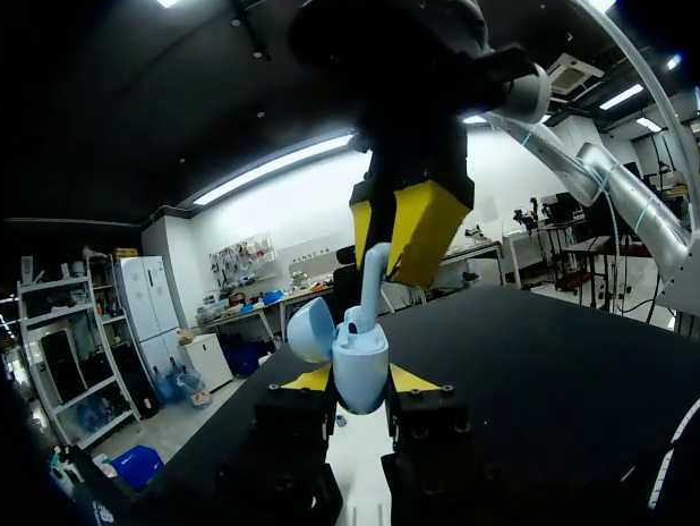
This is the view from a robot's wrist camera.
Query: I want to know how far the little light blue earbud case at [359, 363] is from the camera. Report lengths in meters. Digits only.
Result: 0.086
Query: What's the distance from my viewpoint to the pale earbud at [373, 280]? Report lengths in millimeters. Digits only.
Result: 93
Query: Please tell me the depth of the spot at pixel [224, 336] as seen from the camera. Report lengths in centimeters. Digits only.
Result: 293.8
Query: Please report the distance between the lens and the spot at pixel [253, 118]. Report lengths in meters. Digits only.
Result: 2.645
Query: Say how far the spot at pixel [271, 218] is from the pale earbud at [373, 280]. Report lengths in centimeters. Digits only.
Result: 351.4
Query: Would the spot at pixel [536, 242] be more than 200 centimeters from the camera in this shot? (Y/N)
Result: Y.
